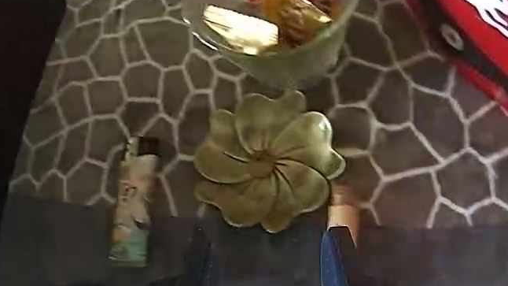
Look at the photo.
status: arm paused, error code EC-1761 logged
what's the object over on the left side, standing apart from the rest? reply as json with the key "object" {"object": "lighter"}
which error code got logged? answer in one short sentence the logged error code is EC-1761.
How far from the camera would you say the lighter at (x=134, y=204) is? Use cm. Depth: 28.9 centimetres.
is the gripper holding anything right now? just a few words no, nothing between its jaws
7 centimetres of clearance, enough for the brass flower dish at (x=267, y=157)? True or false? False.
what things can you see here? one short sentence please there's a gold flower-shaped dish, a patterned lighter, a clear bowl with shiny wrapped things in it, a small pinkish-orange object and something red and white in the corner.
